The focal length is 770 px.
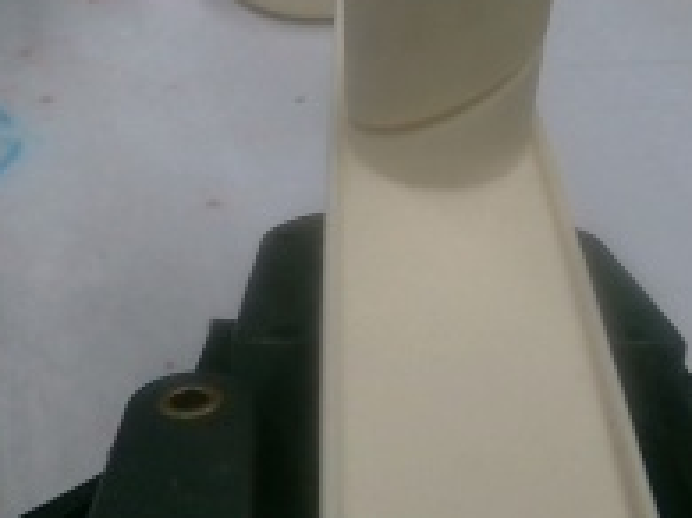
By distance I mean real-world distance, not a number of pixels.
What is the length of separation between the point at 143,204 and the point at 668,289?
160 millimetres

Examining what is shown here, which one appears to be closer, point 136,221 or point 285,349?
point 285,349

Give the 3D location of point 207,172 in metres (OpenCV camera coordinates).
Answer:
(-0.043, -0.027, 0.240)

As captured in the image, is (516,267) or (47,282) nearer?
(516,267)

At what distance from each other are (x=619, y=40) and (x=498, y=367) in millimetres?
303

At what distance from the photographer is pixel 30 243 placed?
8.24 inches

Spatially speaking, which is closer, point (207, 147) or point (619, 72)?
point (207, 147)

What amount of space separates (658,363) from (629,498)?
0.058ft

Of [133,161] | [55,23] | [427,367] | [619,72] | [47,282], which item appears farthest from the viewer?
[619,72]

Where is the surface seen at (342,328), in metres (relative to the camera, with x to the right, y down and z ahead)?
(0.000, 0.007, 0.083)

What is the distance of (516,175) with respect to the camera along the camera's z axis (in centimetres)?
9.8

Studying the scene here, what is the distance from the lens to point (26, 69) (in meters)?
0.264

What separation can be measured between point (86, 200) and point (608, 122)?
0.192 meters

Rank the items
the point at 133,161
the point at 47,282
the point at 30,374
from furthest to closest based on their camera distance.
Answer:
the point at 133,161
the point at 47,282
the point at 30,374

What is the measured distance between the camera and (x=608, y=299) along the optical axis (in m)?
0.089

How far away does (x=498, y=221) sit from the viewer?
0.093m

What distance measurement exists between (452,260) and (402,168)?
0.016 meters

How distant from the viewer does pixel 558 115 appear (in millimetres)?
291

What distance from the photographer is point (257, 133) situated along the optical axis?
25.7cm

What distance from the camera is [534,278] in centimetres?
8.7

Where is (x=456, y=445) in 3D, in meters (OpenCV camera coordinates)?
(0.011, 0.018, 0.074)

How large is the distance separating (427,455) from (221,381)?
0.021 m

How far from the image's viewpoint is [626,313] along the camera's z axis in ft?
0.285
